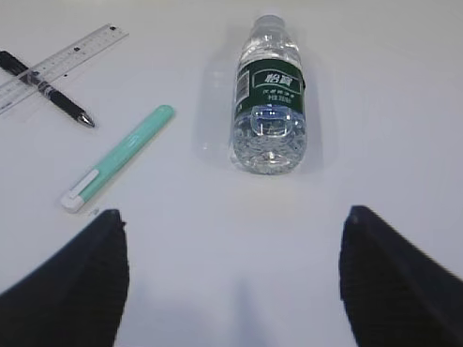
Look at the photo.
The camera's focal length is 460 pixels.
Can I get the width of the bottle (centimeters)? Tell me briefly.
Maybe 6 cm.
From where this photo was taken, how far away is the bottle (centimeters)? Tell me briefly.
It's about 37 cm away.
